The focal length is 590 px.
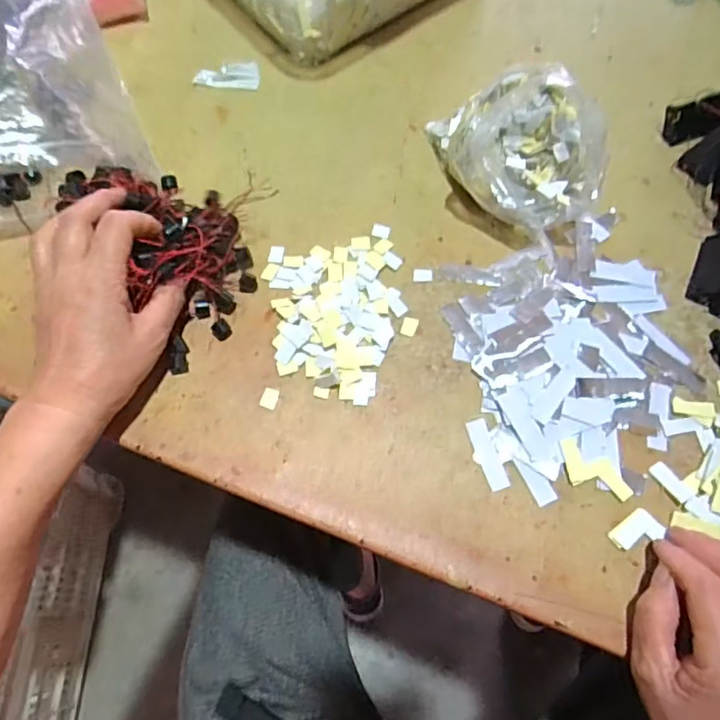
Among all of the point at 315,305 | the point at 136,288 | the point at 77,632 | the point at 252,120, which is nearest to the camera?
the point at 136,288

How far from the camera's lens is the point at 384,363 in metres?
0.412

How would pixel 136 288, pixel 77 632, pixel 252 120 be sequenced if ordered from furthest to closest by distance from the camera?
pixel 77 632
pixel 252 120
pixel 136 288

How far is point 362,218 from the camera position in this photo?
45.8 cm

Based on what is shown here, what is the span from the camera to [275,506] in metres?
0.366

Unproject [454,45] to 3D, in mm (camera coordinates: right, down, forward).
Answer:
(86, -285, 537)

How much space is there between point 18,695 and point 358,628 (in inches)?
19.97

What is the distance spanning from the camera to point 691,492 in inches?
14.73

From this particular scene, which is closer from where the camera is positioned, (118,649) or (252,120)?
(252,120)

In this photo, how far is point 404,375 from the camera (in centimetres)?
40.9

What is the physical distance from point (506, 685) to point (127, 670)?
2.051 ft

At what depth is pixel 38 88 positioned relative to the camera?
15.69 inches

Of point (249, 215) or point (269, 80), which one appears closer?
point (249, 215)

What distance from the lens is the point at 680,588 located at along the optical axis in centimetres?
32.3

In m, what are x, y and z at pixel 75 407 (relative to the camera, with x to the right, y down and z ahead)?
(-0.163, 0.027, 0.339)

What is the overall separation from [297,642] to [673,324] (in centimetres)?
41.7

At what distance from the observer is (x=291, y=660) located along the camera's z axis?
1.734 ft

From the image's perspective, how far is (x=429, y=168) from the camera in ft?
1.574

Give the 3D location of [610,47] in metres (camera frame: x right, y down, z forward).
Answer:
(0.229, -0.286, 0.542)

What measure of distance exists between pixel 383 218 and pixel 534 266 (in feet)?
0.397

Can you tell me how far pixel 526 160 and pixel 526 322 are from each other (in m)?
0.120

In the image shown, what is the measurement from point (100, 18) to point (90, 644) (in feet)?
3.036

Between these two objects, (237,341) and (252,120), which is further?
(252,120)
